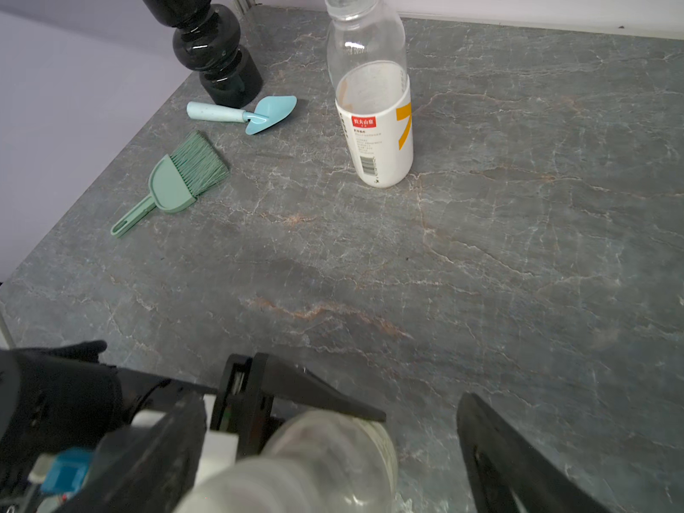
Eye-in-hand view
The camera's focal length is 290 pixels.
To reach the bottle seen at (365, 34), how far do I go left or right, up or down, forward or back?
right by 24 mm; up by 124 mm; forward by 187 mm
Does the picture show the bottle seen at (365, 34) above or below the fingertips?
above
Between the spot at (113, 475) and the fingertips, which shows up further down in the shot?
the spot at (113, 475)
